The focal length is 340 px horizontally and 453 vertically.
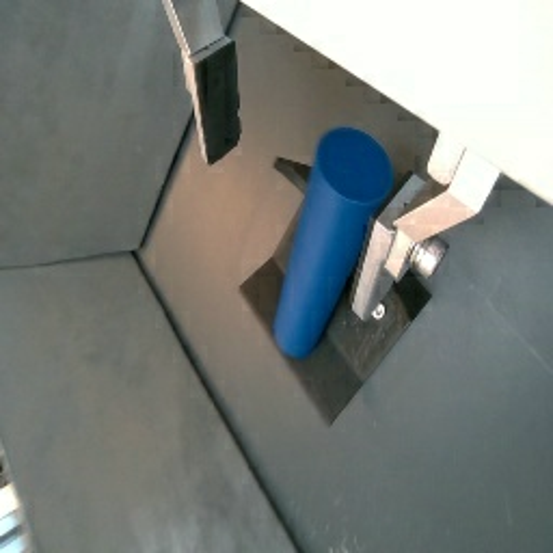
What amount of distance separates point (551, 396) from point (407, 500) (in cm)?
12.2

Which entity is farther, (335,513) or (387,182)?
(335,513)

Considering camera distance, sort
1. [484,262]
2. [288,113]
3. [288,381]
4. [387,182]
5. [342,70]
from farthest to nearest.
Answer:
1. [288,381]
2. [288,113]
3. [342,70]
4. [484,262]
5. [387,182]

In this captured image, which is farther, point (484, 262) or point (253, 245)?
point (253, 245)

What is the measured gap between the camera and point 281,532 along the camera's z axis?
33.6 cm

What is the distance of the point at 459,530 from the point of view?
25.7 cm

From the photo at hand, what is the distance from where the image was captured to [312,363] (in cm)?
28.6

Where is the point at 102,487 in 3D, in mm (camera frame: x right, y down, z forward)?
(-177, 167, 352)

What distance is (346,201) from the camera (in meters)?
0.159

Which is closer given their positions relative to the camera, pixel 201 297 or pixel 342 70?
pixel 342 70

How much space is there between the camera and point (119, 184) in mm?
399

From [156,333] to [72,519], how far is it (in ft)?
0.538

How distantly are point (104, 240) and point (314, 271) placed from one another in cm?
33.3

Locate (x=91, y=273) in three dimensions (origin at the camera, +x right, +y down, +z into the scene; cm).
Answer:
(-23.3, -0.3, 43.8)

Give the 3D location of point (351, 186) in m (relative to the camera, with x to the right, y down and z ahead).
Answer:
(0.039, -0.032, 0.162)

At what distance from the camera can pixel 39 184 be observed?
39.7 cm

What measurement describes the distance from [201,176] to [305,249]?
212 millimetres

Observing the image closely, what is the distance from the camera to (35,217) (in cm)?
41.5

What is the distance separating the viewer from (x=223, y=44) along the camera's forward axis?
14.2 centimetres

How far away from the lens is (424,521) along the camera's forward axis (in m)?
0.270

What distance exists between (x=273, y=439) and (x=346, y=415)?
8.7cm

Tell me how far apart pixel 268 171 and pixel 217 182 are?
2.63 inches

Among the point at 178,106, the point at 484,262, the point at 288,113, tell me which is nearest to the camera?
the point at 484,262
